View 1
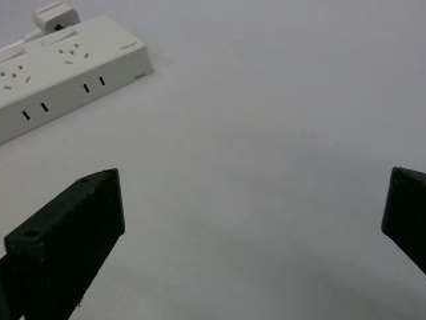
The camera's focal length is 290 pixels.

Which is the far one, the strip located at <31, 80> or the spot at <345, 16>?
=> spot at <345, 16>
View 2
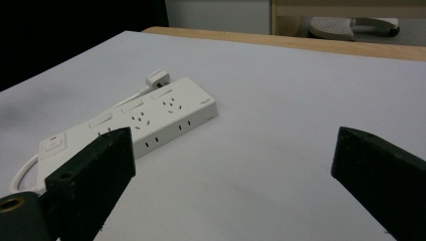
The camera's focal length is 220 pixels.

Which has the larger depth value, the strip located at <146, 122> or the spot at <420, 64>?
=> spot at <420, 64>
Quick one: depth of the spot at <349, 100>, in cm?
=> 27.1
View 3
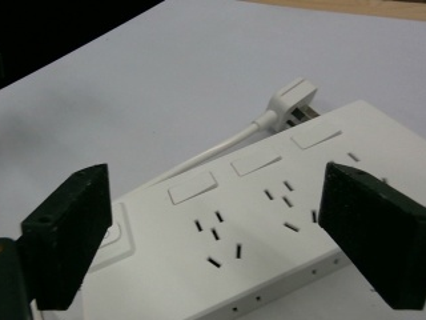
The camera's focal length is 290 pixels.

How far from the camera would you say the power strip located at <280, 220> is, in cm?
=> 15.6
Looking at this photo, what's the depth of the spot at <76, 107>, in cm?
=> 31.5
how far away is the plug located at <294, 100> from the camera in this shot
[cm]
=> 21.2
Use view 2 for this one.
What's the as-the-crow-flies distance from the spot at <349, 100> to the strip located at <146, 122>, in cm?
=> 25.2
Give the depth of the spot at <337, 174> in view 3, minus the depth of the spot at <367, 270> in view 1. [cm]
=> -2.5
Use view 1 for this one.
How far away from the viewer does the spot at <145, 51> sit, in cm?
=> 22.8
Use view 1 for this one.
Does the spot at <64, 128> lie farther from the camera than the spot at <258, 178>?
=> Yep.
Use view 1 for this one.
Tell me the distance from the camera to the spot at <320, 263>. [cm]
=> 12.4
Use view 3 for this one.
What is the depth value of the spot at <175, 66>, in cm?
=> 34.3
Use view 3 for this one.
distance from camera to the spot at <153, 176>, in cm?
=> 22.6
